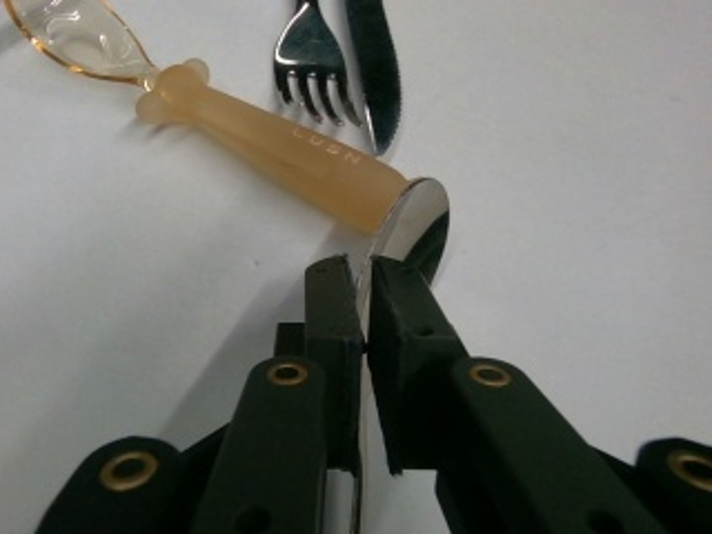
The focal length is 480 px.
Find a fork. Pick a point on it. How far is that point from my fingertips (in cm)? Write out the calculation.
Where the fingertips would meet: pixel (357, 298), depth ≈ 11.4 cm
Fork: pixel (308, 54), depth ≈ 16.0 cm
Forward = object depth - fingertip depth = 16.0 - 11.4 = 4.6 cm
Right of the fingertips ≈ -1.2 cm
Down from the fingertips ≈ -7.8 cm
Straight-line distance = √(forward² + right² + down²) = √(4.6² + (-1.2)² + (-7.8)²) = 9.1 cm
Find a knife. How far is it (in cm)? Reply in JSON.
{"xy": [377, 61], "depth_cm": 16.1}
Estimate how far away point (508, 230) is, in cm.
14.5
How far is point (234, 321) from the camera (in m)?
0.12
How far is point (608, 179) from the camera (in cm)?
16.2
